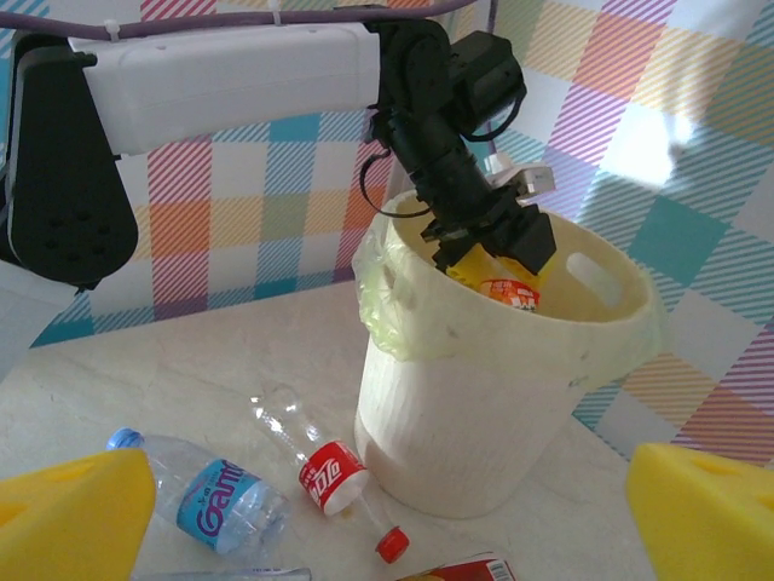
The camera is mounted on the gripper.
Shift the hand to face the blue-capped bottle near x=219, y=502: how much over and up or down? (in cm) 14.7 cm to the left / 28.2 cm down
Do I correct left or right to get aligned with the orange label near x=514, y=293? Right
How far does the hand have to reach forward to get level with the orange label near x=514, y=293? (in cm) Around 31.2 cm
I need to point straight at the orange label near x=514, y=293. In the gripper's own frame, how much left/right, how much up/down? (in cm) 11.6 cm to the right / 11.6 cm down
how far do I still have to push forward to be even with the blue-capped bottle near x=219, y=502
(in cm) Around 22.6 cm
